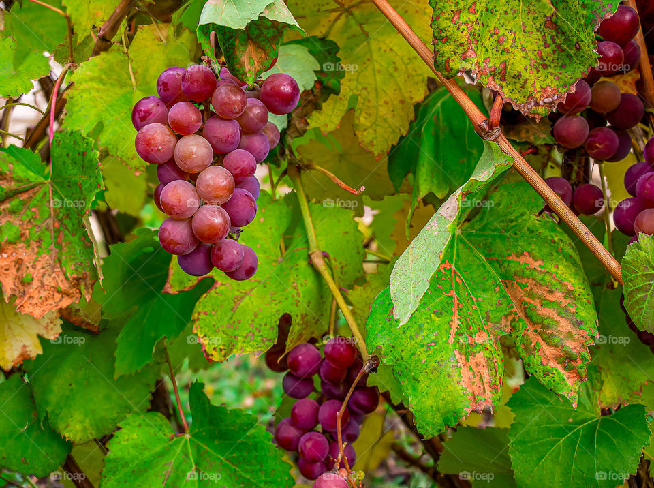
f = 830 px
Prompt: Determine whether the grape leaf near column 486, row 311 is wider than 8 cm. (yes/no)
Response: yes

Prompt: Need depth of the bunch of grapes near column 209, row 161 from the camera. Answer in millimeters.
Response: 392 mm, roughly.

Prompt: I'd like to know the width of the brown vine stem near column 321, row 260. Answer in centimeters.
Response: I'd put it at 0.7 cm.

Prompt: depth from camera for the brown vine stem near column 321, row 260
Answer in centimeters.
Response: 47.9 cm or so.

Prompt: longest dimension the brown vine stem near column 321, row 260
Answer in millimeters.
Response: It comes to about 122 mm.

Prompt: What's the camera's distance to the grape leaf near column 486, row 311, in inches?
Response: Close to 16.6 in.

